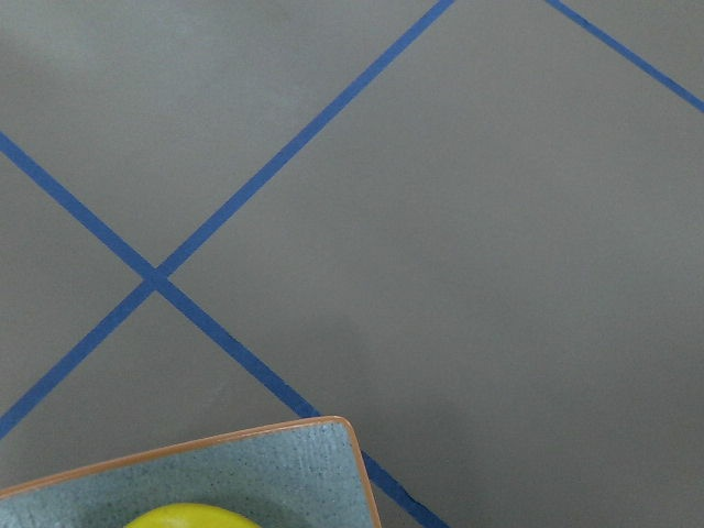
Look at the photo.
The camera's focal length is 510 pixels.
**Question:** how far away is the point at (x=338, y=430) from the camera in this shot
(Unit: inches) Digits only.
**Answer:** 10

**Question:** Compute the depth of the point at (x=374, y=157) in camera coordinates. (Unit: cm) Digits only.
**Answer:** 38

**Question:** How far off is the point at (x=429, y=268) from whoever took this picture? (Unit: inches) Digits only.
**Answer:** 14

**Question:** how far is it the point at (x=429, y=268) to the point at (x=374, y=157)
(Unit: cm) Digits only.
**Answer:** 9

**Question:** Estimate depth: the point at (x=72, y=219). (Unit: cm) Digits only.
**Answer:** 35

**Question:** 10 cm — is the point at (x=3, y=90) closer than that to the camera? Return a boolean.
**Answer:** False

